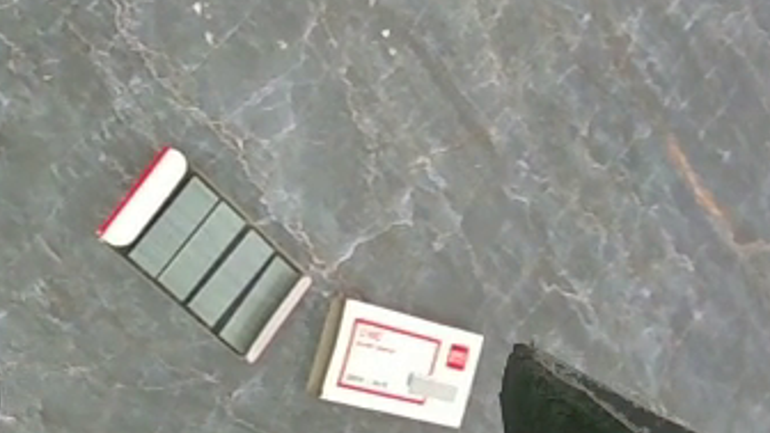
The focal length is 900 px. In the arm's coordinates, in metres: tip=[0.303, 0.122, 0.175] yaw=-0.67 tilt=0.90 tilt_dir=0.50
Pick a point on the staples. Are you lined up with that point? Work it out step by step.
Staples: at (207, 257)
Going straight down, the gripper lands at: (30, 287)
Offset right in the image ≈ 0.059 m
Offset up in the image ≈ 0.009 m
Image right, in the arm's axes = (cos(yaw), sin(yaw)) = (cos(-0.67), sin(-0.67)) = (0.784, -0.621)
Image up, in the arm's axes = (-sin(yaw), cos(yaw)) = (0.621, 0.784)
Move = offset right × image right + offset up × image up = 0.059 × (0.784, -0.621) + 0.009 × (0.621, 0.784) = (0.052, -0.030) m
Target = tip + move = (0.303, 0.122) + (0.052, -0.030) = (0.355, 0.092) m
Length of the move = √(0.052² + (-0.030)²) = 0.060 m
Lined up (within 0.02 m)? 0.060 ≥ 0.02, so no
